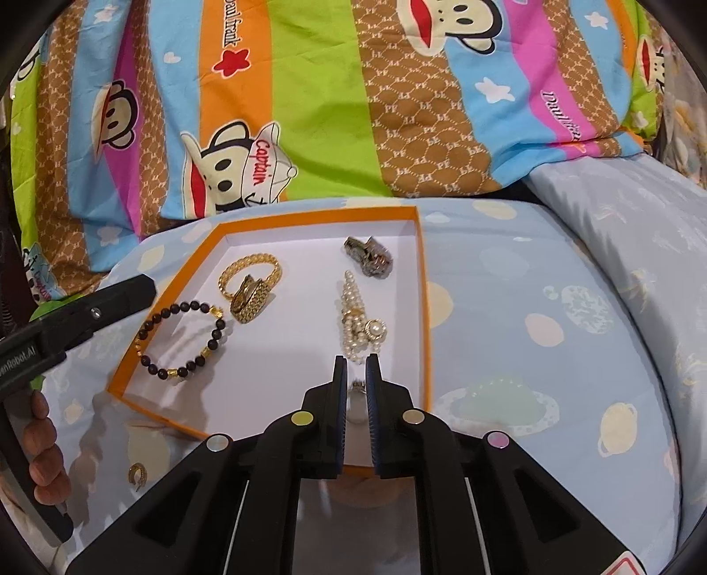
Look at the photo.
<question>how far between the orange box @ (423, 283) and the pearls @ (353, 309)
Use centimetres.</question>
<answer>4.7</answer>
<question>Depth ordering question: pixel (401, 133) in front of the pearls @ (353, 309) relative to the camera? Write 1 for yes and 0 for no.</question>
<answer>0</answer>
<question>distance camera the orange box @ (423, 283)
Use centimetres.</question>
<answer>16.6</answer>
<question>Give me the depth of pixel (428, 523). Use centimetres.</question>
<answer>4.2</answer>
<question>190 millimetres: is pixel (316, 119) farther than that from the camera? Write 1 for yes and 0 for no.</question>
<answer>1</answer>
